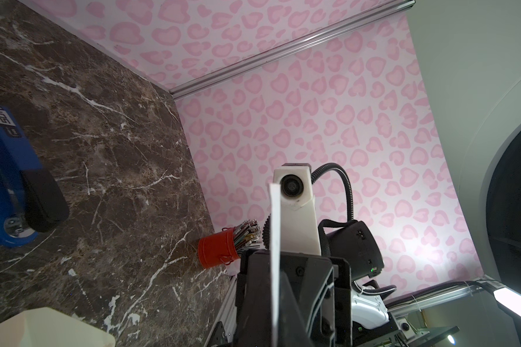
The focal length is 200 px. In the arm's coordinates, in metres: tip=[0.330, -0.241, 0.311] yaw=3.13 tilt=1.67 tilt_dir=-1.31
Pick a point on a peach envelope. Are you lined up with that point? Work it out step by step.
Peach envelope: pixel (55, 329)
Spot straight below the gripper: left of the image
Offset right in the image ≈ 0.057 m
Offset up in the image ≈ 0.124 m
Image right, in the arm's axes = (cos(yaw), sin(yaw)) = (cos(3.13), sin(3.13)) = (-1.000, 0.012)
Image up, in the arm's axes = (-sin(yaw), cos(yaw)) = (-0.012, -1.000)
Move = offset right × image right + offset up × image up = 0.057 × (-1.000, 0.012) + 0.124 × (-0.012, -1.000) = (-0.058, -0.123) m
New position = tip + move = (0.330, -0.241) + (-0.058, -0.123) = (0.272, -0.364) m
Distance to move = √((-0.058)² + (-0.123)²) = 0.136 m
Lined up (within 0.02 m)? 0.136 ≥ 0.02, so no
